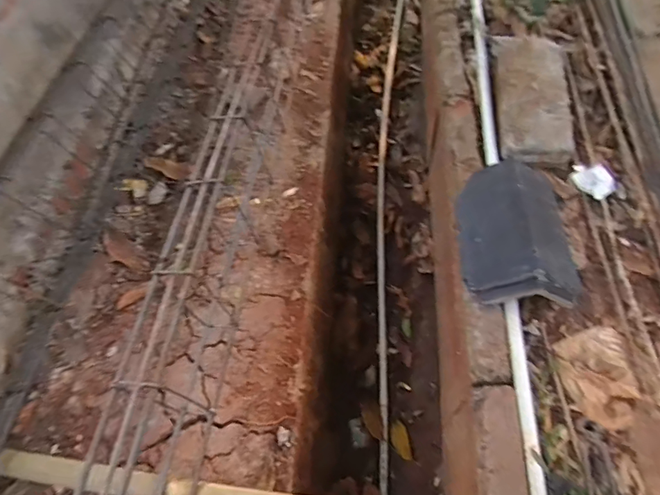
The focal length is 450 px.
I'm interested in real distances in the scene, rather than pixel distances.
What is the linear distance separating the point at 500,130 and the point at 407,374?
0.788m

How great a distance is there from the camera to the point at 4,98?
1067mm

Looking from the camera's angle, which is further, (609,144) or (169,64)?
(169,64)

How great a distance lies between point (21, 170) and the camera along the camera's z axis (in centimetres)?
110.8

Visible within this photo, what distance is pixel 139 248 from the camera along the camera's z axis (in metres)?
1.254

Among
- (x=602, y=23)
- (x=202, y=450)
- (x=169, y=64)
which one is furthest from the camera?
(x=169, y=64)

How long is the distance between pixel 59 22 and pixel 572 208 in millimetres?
1351

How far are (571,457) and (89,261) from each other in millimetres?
1173

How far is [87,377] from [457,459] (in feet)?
2.836

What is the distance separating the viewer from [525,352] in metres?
0.871

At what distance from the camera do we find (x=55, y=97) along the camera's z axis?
1219mm

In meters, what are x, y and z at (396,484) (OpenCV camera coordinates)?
(0.189, 0.666, 1.268)

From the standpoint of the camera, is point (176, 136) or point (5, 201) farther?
point (176, 136)

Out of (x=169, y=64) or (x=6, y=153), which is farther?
(x=169, y=64)

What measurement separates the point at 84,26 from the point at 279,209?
713 millimetres

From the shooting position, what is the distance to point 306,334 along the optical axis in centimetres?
117.5

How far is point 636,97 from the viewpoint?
3.587 ft

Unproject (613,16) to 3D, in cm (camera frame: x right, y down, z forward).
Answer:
(78.4, -63.9, 120.6)

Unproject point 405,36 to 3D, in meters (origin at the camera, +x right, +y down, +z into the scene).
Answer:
(0.370, -1.026, 2.188)

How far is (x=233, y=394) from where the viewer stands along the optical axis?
104.9cm

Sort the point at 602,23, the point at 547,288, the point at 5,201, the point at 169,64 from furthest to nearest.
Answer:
the point at 169,64 > the point at 602,23 > the point at 5,201 > the point at 547,288

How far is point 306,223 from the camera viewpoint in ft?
4.317

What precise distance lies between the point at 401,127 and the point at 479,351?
1318 millimetres
